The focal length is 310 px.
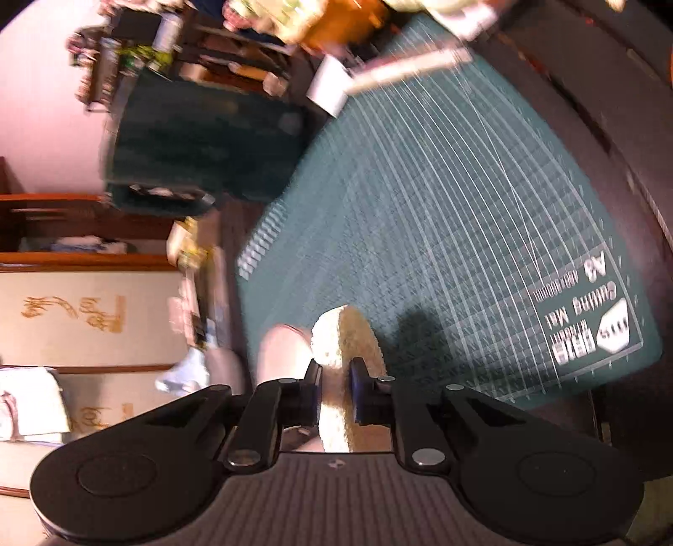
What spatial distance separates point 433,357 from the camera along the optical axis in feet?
0.632

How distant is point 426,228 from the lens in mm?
198

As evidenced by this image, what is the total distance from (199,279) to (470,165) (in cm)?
51.1

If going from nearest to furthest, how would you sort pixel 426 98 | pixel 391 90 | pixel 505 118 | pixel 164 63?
pixel 505 118 < pixel 426 98 < pixel 391 90 < pixel 164 63

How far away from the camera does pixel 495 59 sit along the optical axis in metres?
0.141

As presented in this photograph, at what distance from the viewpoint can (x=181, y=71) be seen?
4.310 feet

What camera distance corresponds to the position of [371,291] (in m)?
0.243

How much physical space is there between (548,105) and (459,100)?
65mm

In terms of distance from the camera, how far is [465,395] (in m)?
0.079

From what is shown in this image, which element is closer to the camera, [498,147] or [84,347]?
[498,147]

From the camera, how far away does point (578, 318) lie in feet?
0.388

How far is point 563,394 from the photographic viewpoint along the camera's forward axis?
0.122 m

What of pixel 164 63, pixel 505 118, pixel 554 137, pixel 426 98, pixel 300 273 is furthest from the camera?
pixel 164 63

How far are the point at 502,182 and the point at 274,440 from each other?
0.168m

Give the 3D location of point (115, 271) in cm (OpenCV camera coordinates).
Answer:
(-140.6, -13.7, 161.2)

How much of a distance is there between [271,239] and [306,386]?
326 mm

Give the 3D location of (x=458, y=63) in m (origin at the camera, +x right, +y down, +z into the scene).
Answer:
(0.084, -0.161, 0.163)

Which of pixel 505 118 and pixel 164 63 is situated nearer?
pixel 505 118

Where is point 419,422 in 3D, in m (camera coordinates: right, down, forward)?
(0.019, 0.030, 0.067)

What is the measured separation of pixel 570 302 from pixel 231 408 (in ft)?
0.500

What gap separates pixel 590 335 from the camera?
11.3 cm

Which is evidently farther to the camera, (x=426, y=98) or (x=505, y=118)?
(x=426, y=98)

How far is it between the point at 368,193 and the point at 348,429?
0.619 feet
